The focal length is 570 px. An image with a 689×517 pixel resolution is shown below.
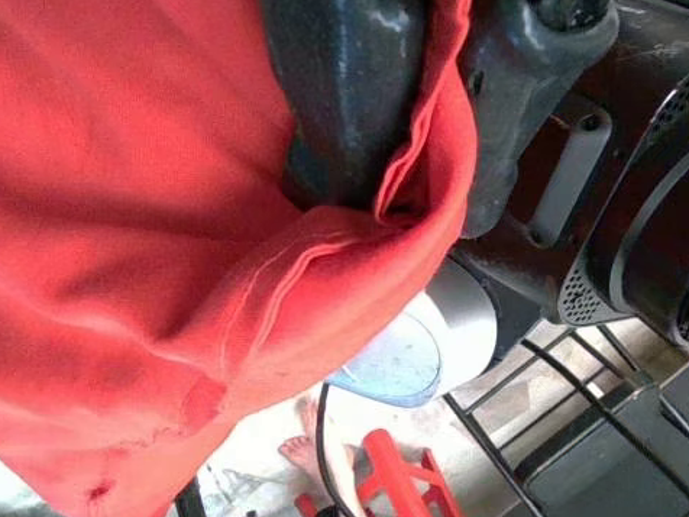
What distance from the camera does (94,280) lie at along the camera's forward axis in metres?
0.093

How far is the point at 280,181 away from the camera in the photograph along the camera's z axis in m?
0.087

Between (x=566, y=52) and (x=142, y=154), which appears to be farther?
(x=142, y=154)

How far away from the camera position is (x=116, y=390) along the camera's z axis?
0.327ft

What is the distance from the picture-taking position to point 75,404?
0.104m

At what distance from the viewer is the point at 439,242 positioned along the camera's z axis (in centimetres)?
6.7

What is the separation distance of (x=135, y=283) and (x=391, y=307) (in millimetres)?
41

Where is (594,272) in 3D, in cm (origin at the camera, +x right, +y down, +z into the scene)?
(8.9, 0.5, 19.9)

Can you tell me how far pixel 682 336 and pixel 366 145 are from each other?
0.537 ft

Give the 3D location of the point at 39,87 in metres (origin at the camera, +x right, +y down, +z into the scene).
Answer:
(-0.050, -0.028, 0.096)

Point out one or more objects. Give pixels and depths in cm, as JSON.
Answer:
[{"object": "pillow", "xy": [129, 193], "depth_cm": 9.8}]

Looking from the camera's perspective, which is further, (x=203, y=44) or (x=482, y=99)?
(x=203, y=44)

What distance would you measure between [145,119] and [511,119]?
0.060 meters

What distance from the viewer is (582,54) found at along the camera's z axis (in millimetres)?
60

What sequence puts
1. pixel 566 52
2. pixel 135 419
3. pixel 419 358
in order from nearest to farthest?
pixel 566 52 < pixel 135 419 < pixel 419 358

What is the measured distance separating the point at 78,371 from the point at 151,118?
0.045 m

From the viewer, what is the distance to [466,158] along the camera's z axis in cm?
6.3

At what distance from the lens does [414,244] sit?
6.5cm
